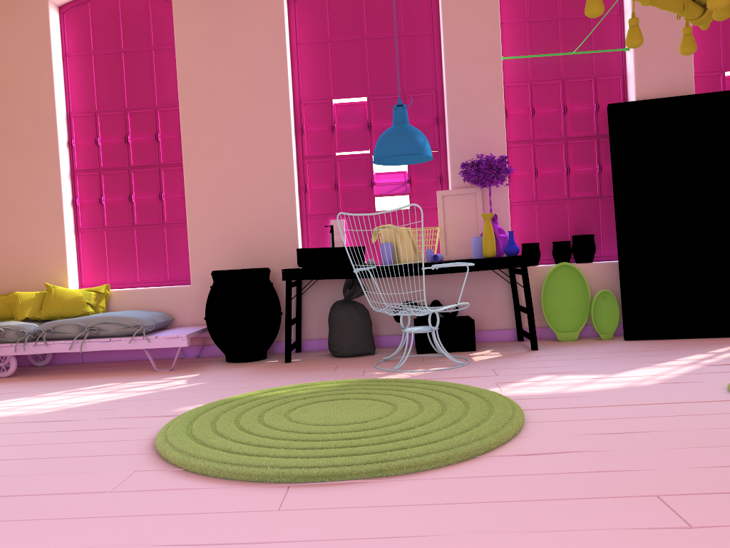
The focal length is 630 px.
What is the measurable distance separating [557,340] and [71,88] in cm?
543

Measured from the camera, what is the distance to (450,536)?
75.3 inches

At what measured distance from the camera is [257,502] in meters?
2.29

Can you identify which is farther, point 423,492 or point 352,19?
point 352,19

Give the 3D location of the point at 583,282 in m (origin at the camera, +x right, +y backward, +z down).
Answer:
(2.03, -5.86, 0.01)

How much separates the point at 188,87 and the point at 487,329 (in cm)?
373

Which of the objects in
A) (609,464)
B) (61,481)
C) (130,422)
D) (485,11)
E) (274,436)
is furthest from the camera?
(485,11)

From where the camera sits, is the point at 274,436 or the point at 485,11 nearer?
the point at 274,436

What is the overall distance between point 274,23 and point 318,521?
5.23m

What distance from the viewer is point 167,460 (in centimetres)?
286

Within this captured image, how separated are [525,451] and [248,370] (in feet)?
9.91

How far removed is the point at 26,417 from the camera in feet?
12.9

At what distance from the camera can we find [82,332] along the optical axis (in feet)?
17.9

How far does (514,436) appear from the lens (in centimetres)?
292

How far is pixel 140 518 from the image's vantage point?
220 cm

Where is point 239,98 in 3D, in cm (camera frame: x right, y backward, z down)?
(-121, -614, -178)

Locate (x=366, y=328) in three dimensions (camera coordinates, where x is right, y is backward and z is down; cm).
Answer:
(1, -565, 42)

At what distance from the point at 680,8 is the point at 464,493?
136 inches

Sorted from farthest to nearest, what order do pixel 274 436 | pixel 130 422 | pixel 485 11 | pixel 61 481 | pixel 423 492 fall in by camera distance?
pixel 485 11
pixel 130 422
pixel 274 436
pixel 61 481
pixel 423 492

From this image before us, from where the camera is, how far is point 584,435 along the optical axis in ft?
9.42

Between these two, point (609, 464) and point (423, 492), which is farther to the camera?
point (609, 464)

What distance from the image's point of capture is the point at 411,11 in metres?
6.25

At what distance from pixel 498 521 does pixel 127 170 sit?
18.3 ft
